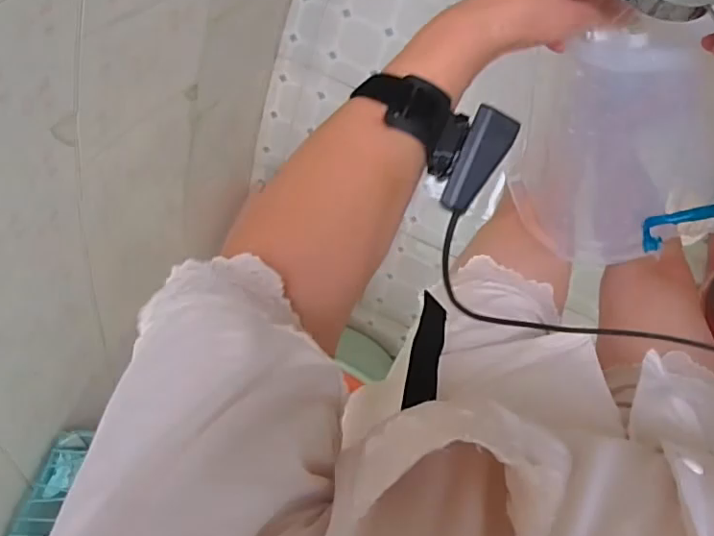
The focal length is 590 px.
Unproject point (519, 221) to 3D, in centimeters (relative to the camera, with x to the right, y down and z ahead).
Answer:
(19.0, -5.5, 67.3)

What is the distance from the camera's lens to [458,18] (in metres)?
0.36

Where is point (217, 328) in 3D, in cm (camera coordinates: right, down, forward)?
(-5.9, 2.4, 23.9)

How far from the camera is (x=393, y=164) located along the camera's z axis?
330 millimetres

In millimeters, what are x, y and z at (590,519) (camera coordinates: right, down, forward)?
(85, 100, 203)

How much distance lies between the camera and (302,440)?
208 millimetres

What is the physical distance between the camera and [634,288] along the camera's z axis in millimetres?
619

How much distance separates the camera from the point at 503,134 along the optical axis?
353 mm

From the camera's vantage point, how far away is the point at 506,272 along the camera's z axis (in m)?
0.58

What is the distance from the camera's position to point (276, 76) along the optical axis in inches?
51.11

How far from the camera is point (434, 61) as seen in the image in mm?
340

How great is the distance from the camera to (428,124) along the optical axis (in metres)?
0.34
